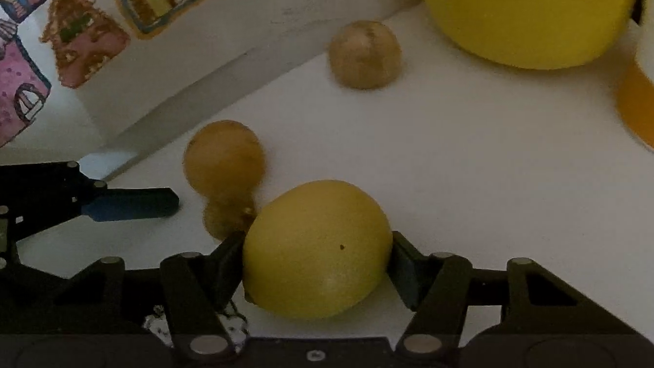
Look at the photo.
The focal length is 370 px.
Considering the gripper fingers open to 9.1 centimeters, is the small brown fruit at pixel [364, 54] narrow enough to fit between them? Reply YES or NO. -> YES
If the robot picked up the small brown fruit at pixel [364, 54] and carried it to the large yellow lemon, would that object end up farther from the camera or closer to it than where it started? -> closer
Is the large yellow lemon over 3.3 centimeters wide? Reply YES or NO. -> YES
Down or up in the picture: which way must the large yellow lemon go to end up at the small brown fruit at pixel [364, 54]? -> up
